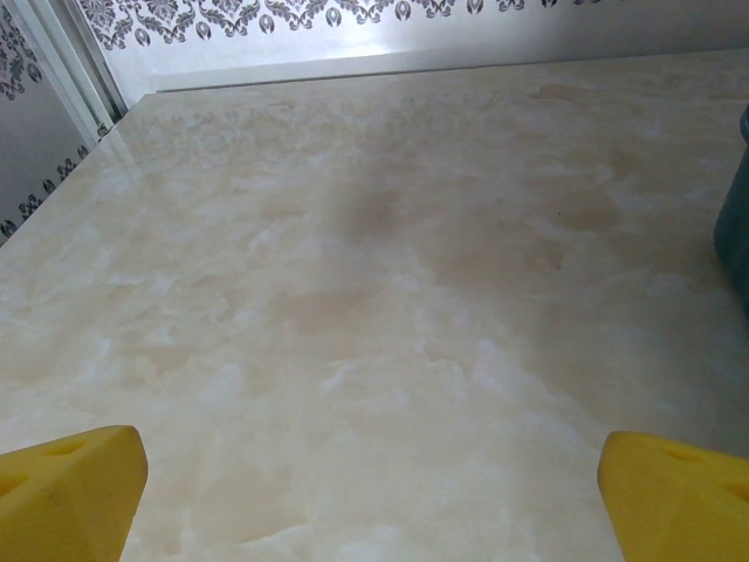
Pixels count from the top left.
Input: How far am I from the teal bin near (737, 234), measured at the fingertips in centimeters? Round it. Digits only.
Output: 18
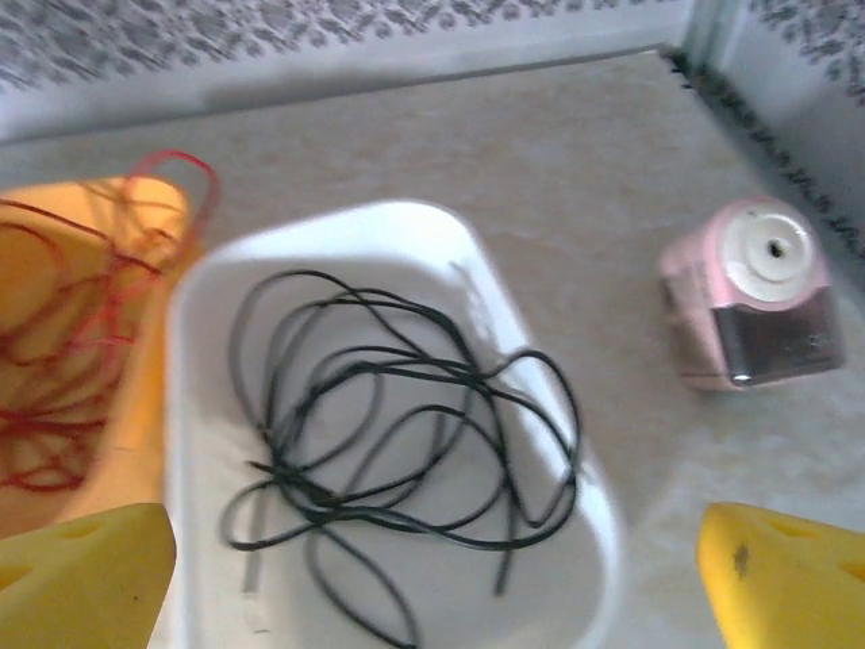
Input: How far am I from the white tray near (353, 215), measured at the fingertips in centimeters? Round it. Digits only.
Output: 23
